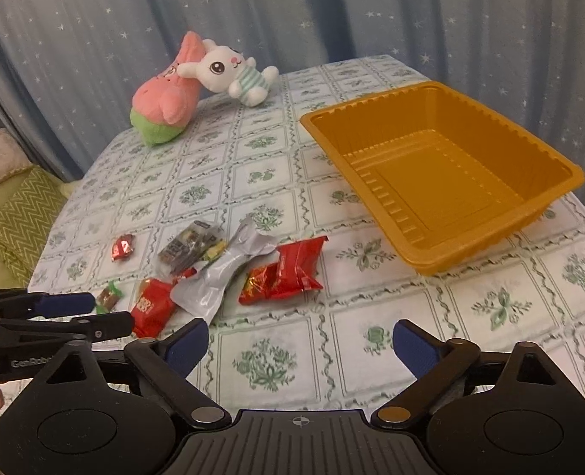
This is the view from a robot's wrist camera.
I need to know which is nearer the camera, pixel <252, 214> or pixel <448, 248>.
pixel <448, 248>

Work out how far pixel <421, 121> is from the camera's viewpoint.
406 mm

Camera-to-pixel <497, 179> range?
310 mm

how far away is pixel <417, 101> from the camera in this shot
393 mm

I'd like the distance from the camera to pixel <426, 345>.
100 mm

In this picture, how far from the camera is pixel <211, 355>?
258 mm

